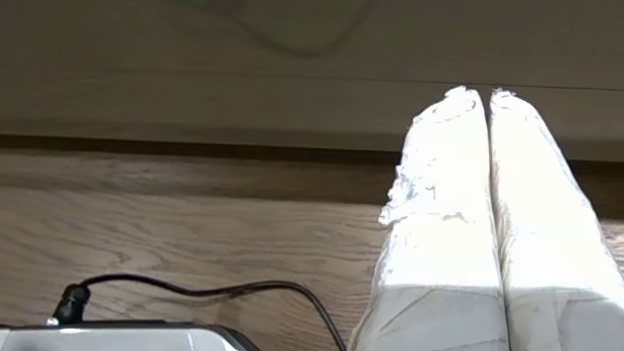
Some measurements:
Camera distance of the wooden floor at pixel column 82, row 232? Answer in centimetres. Looks like 98.0 cm.
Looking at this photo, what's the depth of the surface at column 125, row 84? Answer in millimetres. I'd estimate 676 mm.
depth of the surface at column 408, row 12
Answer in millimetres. Looks like 449 mm.
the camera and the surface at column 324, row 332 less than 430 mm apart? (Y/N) N
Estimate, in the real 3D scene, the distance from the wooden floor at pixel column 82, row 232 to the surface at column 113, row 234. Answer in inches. ~1.7 in
